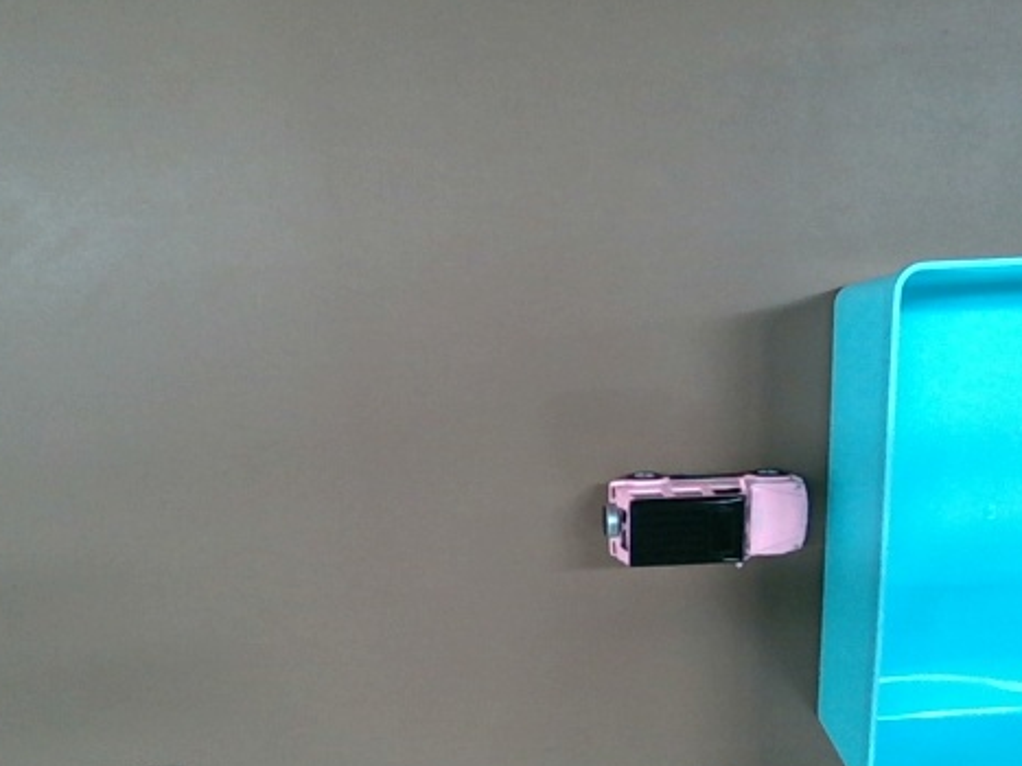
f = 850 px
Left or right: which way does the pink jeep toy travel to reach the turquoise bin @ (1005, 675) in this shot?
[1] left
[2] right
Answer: [2] right
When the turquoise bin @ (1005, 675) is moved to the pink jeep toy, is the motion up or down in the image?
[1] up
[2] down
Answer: [1] up
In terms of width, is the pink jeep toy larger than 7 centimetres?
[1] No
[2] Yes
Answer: [1] No
